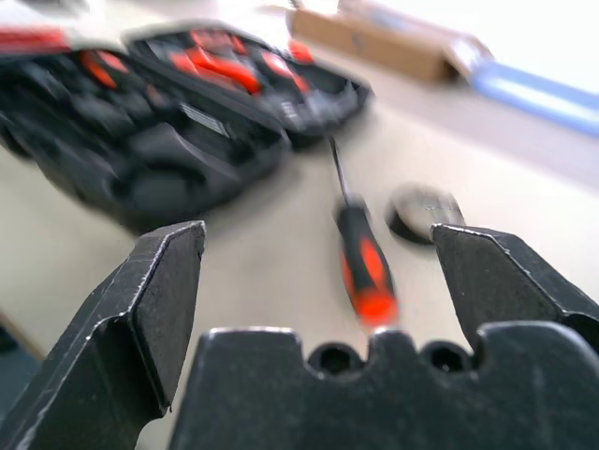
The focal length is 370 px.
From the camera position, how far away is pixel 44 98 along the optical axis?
0.296 metres

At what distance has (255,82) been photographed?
1.203 feet

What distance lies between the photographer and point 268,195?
28.6cm

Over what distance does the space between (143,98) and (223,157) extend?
9.9cm

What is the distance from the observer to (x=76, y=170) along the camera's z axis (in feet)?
0.722

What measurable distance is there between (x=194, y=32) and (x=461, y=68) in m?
0.356

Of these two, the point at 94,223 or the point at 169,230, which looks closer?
the point at 169,230

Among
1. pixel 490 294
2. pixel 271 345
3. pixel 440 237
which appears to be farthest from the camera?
pixel 440 237

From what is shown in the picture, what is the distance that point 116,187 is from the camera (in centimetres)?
22.4

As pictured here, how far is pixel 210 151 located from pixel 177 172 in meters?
0.044

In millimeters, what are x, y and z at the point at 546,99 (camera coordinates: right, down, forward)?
(335, -164, 483)

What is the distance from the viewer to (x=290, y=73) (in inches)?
15.64

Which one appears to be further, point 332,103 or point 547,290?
point 332,103

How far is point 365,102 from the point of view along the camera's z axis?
0.384 metres

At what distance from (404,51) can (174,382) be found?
0.555 m

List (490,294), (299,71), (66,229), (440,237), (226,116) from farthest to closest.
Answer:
1. (299,71)
2. (226,116)
3. (66,229)
4. (440,237)
5. (490,294)

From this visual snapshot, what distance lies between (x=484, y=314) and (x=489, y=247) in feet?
0.047

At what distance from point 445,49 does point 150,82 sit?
15.93 inches

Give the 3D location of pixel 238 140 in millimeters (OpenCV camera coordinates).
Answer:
(-45, -66, 294)

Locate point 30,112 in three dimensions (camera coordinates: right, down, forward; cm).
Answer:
(-20.3, -8.5, 28.0)

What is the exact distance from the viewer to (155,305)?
0.065 meters

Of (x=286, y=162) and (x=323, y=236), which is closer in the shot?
(x=323, y=236)

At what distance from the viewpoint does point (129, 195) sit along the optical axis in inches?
8.78
